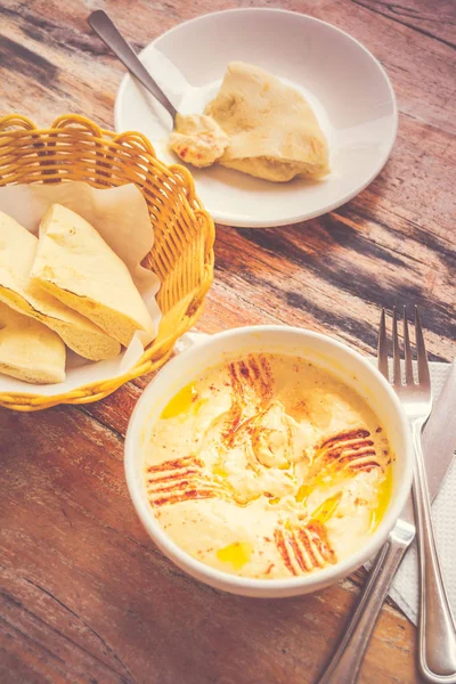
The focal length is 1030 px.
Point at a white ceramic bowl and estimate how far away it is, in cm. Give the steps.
Position in the image: (278, 344)
Endpoints: (125, 472), (401, 413)
Apparent size = sqrt((401 - 125)^2 + (472 - 413)^2) = 282 px
True size ≈ 12.7 cm
Distance = focal length * true size / apparent size = 1030 * 12.7 / 282 = 46.4 cm
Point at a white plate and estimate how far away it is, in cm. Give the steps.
Position in the image: (301, 66)
Endpoints: (125, 75), (392, 141)
Apparent size = sqrt((392 - 125)^2 + (141 - 75)^2) = 275 px
True size ≈ 18.0 cm
Distance = focal length * true size / apparent size = 1030 * 18.0 / 275 = 67.4 cm
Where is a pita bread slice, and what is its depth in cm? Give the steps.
Position in the image: (89, 276)
Endpoints: (41, 220), (146, 342)
Apparent size = sqrt((146 - 41)^2 + (342 - 220)^2) = 161 px
True size ≈ 8.0 cm
Distance = focal length * true size / apparent size = 1030 * 8.0 / 161 = 51.2 cm
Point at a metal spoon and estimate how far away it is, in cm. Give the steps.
Position in the image: (128, 57)
Endpoints: (92, 11), (174, 119)
Apparent size = sqrt((174 - 92)^2 + (119 - 11)^2) = 136 px
True size ≈ 8.8 cm
Distance = focal length * true size / apparent size = 1030 * 8.8 / 136 = 66.6 cm
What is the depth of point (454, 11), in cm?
73.6
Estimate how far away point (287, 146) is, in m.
0.617
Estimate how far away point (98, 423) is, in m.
0.520
